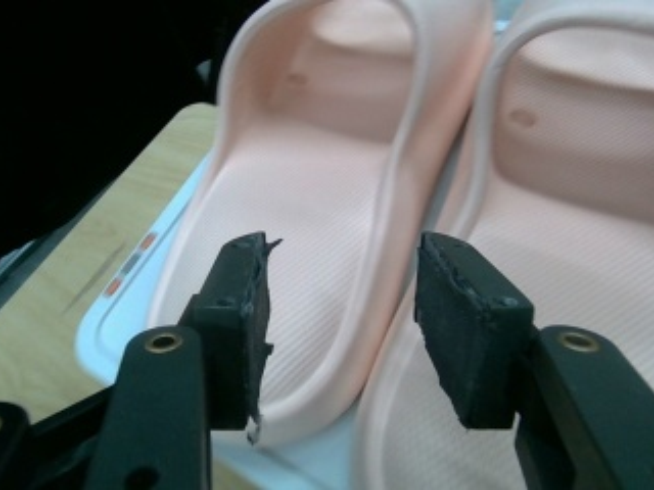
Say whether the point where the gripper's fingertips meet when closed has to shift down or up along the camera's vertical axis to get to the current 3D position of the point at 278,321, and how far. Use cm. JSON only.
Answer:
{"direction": "down", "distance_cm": 2.1}

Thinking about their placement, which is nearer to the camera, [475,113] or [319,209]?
[475,113]

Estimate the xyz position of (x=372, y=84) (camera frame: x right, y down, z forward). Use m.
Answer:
(0.022, -0.077, 0.213)

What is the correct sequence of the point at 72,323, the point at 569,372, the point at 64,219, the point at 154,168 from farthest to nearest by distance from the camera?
the point at 64,219 → the point at 154,168 → the point at 72,323 → the point at 569,372

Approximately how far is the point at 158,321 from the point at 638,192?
17.6 cm

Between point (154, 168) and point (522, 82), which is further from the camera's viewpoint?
point (154, 168)

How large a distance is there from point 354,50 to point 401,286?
0.12 metres

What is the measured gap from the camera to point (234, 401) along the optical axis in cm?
7.6

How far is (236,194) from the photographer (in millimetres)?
186

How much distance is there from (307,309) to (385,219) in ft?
0.14

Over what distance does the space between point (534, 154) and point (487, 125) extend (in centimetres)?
3.7

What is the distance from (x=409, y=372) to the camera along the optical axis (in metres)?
0.15

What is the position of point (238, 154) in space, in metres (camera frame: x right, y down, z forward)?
(-0.040, -0.041, 0.197)

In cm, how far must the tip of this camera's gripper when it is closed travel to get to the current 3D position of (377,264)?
4.7

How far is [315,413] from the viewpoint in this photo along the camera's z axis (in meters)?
0.14

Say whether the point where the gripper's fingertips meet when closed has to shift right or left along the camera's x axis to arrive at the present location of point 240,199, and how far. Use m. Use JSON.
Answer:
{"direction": "left", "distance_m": 0.041}

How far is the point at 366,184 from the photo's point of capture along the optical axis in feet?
0.60

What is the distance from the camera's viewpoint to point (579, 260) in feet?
0.49

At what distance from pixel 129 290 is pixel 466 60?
0.18m

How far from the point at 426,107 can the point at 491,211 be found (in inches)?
1.84

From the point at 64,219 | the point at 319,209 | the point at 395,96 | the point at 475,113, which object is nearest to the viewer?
the point at 475,113

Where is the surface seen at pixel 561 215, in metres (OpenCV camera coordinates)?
(0.083, -0.011, 0.160)

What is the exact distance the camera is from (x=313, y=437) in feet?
0.49

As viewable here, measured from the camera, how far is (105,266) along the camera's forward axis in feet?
1.42

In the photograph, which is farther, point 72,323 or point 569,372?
point 72,323

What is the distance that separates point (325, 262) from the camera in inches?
6.59

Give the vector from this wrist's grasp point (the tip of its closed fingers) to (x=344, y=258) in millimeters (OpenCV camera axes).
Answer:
(2, -1, 55)
